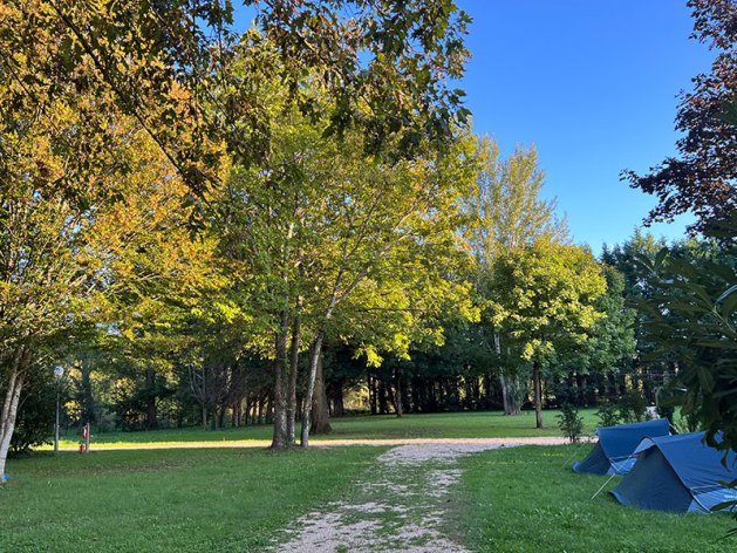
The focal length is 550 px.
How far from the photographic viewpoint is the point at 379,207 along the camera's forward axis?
54.5 feet

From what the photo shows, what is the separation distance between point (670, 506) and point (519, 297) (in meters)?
14.5

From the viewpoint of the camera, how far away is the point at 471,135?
1728 cm

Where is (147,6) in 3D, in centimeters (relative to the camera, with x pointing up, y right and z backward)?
(188, -154, -383)

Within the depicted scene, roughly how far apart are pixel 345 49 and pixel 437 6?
968mm

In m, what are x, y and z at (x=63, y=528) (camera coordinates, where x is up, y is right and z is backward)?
(-3.12, -3.77, -6.82)

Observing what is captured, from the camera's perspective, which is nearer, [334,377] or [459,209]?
[459,209]

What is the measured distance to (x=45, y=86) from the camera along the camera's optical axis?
5805 millimetres

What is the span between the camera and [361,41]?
4.59 metres

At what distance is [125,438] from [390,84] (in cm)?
3034

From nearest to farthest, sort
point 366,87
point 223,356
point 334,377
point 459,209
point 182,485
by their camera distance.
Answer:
1. point 366,87
2. point 182,485
3. point 459,209
4. point 223,356
5. point 334,377

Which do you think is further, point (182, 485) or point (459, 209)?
point (459, 209)

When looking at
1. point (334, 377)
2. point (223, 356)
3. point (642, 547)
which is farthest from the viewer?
point (334, 377)

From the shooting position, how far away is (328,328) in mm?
18093

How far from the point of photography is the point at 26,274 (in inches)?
415

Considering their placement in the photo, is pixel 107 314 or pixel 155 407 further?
pixel 155 407

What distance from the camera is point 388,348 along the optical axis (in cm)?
1841

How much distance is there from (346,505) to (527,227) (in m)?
27.2

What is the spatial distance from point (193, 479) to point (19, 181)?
642 centimetres

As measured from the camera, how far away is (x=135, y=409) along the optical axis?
1748 inches

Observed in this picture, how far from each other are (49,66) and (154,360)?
1113 centimetres

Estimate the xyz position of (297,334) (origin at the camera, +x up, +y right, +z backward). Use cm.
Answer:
(-181, -223, -1719)

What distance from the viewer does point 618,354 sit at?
88.5 feet
